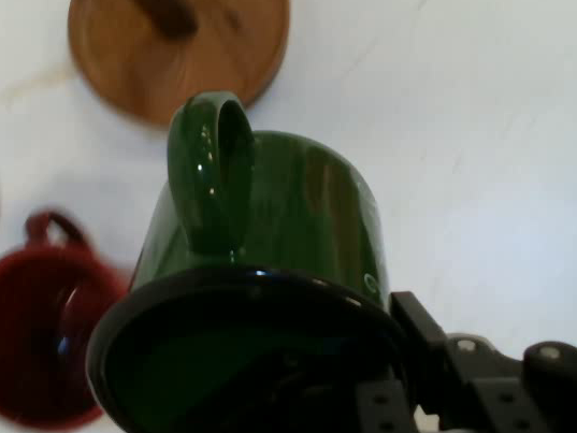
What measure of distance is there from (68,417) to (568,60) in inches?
13.67

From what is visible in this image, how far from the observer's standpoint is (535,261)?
373 millimetres

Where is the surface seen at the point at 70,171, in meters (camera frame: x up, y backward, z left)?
(0.031, -0.438, 0.147)

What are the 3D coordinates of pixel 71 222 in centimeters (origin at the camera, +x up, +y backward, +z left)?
(-0.4, -40.1, 13.5)

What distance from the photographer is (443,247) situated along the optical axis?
1.259 feet

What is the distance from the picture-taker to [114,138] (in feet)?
1.43

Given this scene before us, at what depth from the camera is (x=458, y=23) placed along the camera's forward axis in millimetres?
404

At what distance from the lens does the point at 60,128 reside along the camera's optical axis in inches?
17.50

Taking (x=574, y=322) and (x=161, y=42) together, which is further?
(x=161, y=42)

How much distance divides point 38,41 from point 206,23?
0.417ft

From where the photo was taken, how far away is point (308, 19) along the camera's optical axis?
424 millimetres

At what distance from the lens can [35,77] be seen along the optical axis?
0.46 m

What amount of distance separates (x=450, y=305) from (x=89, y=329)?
0.734ft

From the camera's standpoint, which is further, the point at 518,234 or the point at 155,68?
the point at 155,68

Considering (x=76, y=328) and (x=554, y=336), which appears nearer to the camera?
(x=554, y=336)

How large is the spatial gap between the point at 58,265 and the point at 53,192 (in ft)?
0.31

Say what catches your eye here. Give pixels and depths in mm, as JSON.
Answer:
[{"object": "red mug", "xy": [29, 346], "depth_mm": 390}]

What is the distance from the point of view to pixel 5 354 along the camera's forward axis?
1.215 ft
